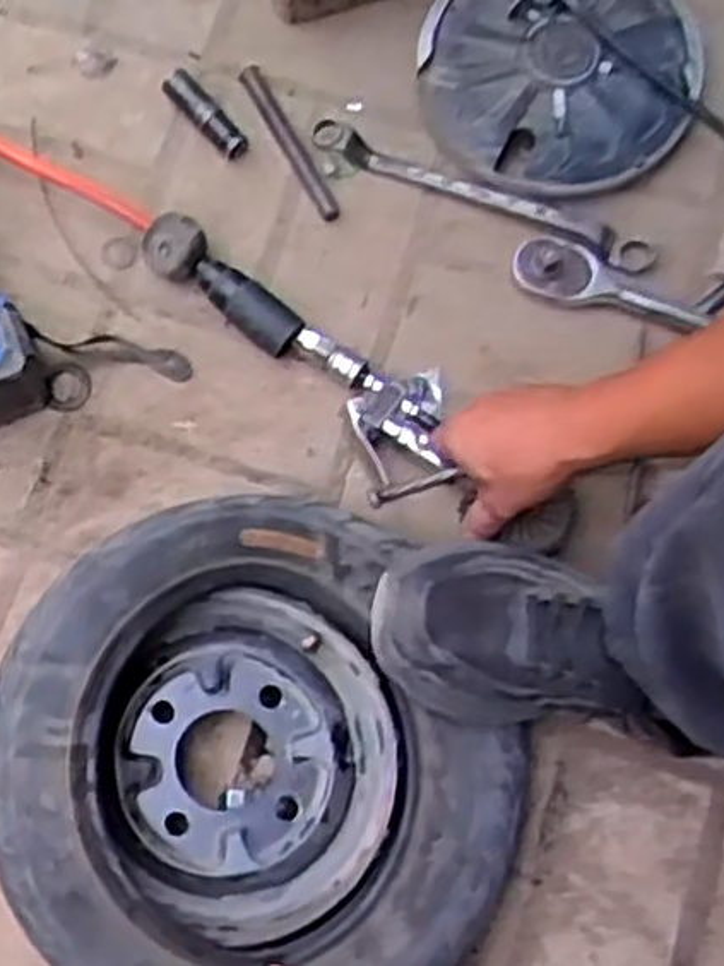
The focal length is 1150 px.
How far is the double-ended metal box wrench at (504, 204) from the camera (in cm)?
82.8
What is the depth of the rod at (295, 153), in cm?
85.7
